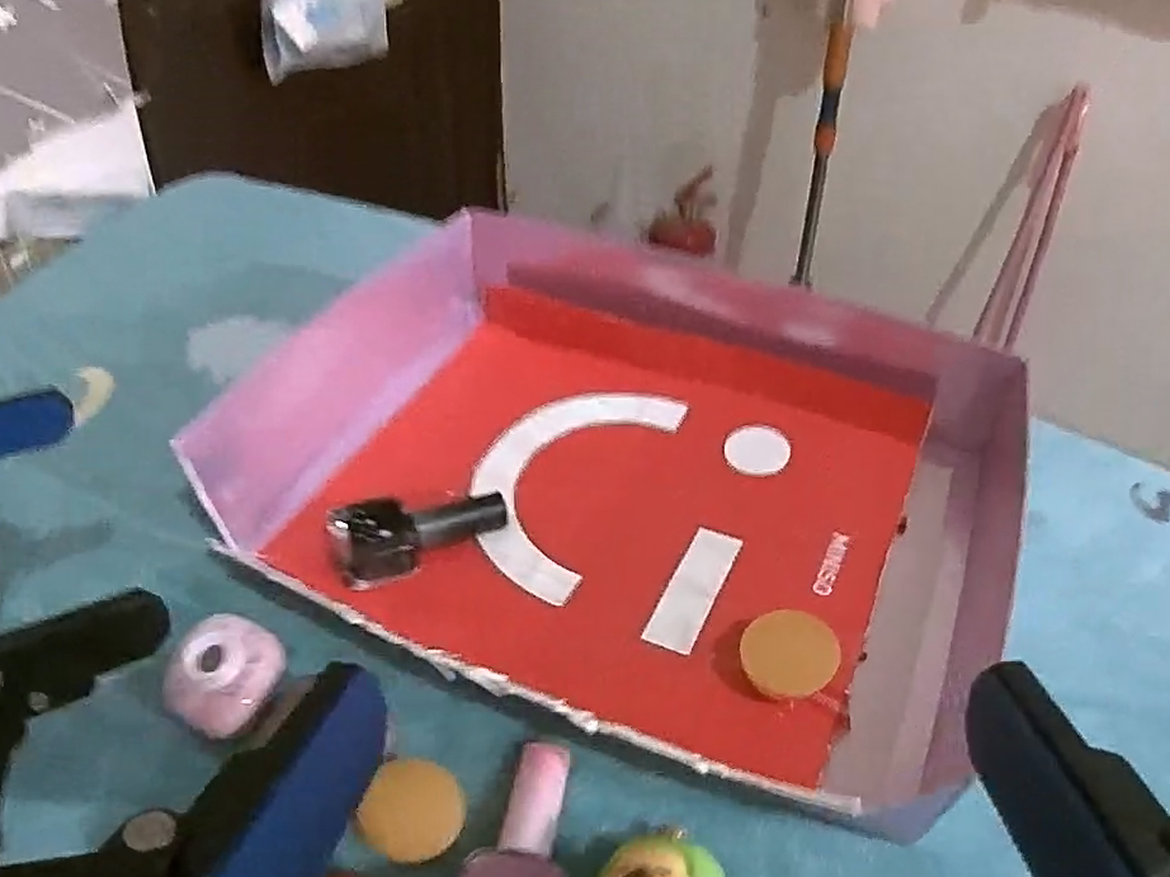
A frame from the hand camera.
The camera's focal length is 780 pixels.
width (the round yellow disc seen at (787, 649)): 3.8 cm.
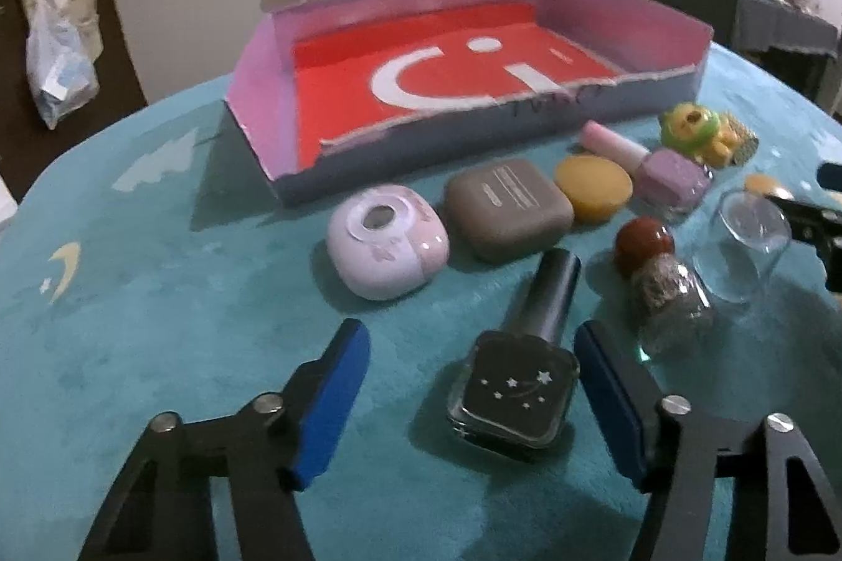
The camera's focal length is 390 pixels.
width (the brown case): 4.8 cm.
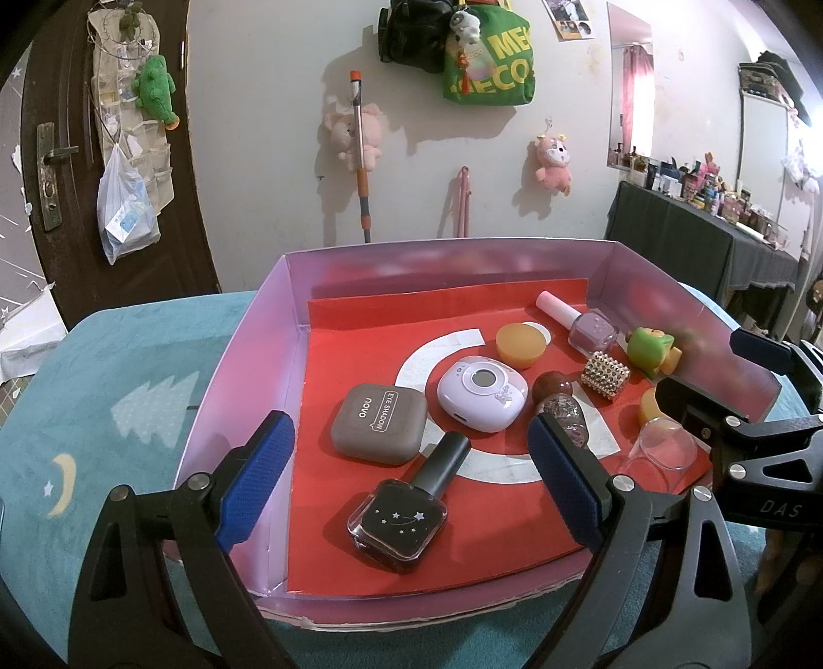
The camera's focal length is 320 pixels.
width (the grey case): 4.7 cm.
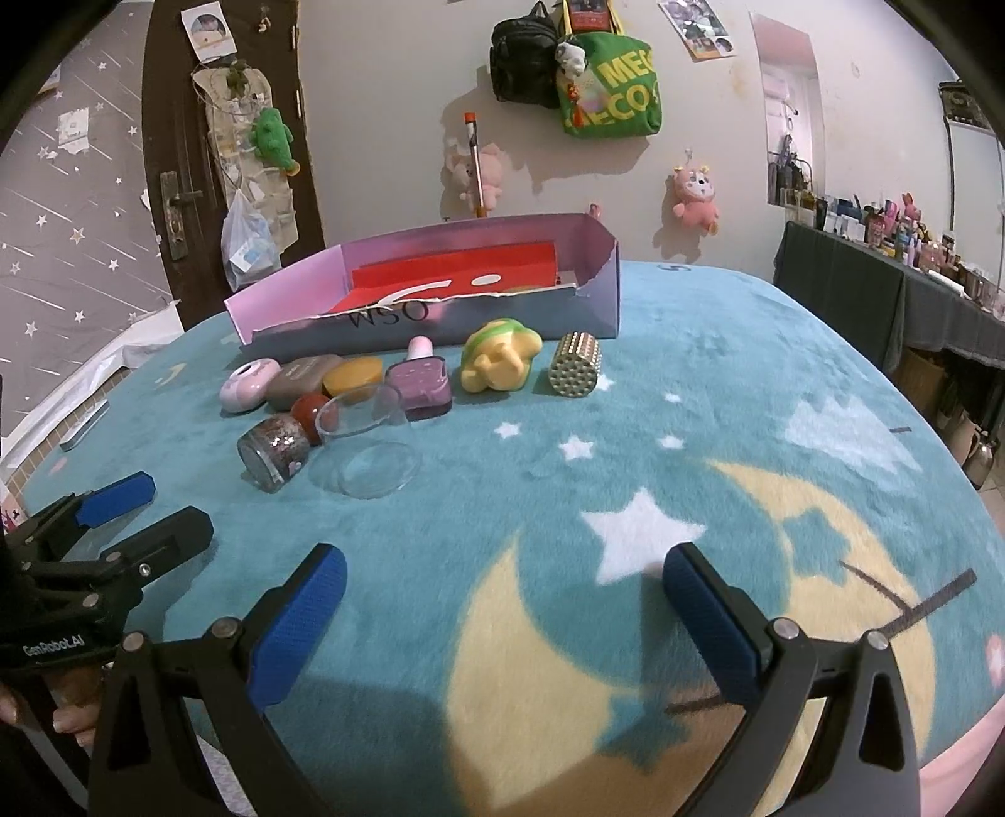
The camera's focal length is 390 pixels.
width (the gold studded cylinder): 2.4 cm.
